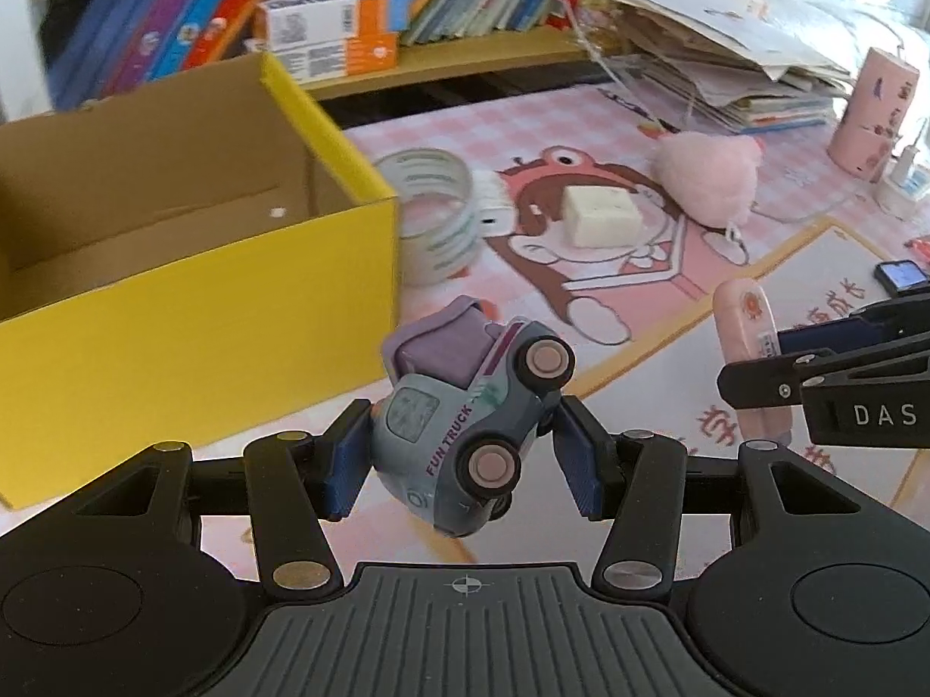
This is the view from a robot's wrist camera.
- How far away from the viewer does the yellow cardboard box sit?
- 15.7 inches
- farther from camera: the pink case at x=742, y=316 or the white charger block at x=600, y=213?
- the white charger block
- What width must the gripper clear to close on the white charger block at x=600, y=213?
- 2.3 inches
